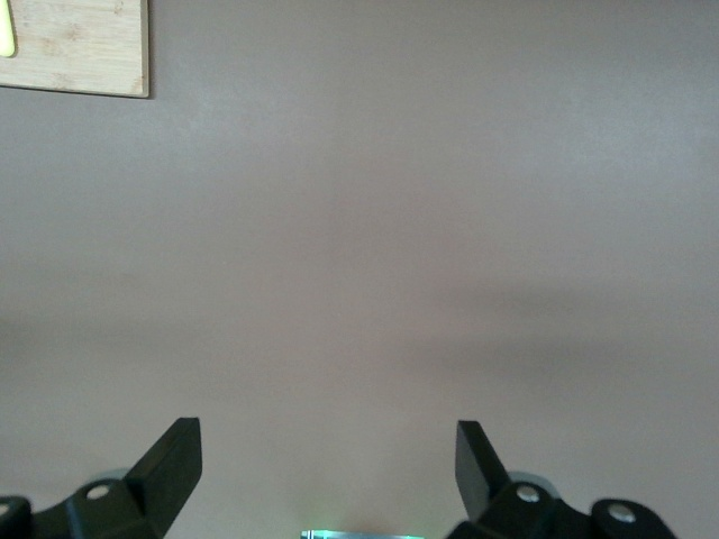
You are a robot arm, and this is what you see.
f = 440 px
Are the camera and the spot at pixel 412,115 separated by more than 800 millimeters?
No.
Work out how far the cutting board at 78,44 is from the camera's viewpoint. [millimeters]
511 millimeters.
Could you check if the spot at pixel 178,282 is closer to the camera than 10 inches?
No.
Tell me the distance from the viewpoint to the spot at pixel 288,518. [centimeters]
67.4 centimeters.
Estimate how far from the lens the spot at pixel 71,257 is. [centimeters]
58.3 centimeters.
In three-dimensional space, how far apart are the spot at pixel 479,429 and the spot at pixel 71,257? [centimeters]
62.1 centimeters.
